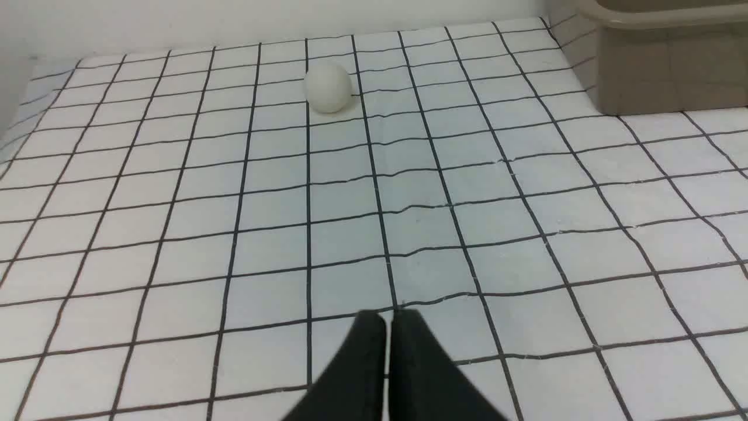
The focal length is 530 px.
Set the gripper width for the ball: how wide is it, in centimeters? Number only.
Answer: 4.1
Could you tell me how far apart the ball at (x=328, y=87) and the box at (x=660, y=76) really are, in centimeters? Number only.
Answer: 24.0
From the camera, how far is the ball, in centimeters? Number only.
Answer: 42.3
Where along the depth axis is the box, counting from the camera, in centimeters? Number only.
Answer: 36.2
